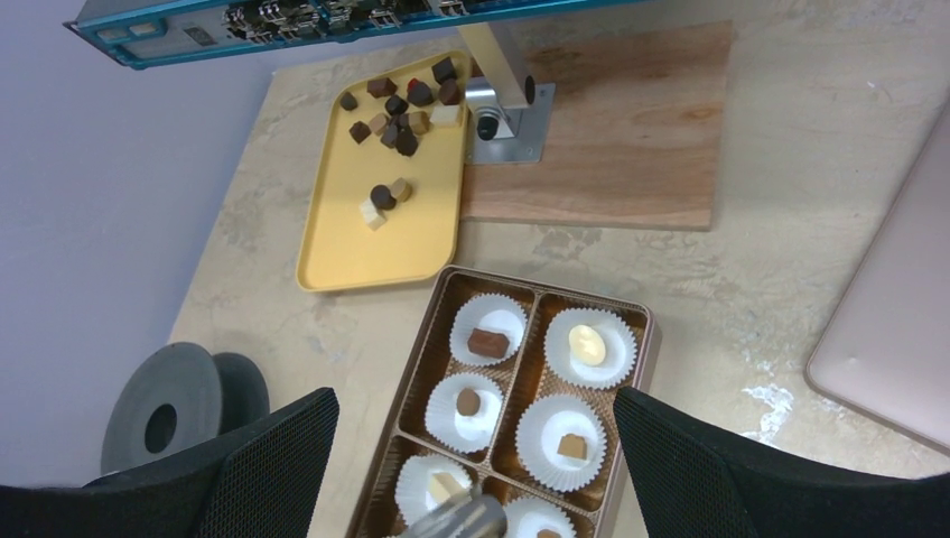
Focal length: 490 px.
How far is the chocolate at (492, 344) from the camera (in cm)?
47.8
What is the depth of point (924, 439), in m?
0.316
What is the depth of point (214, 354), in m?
0.651
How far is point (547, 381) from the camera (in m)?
0.426
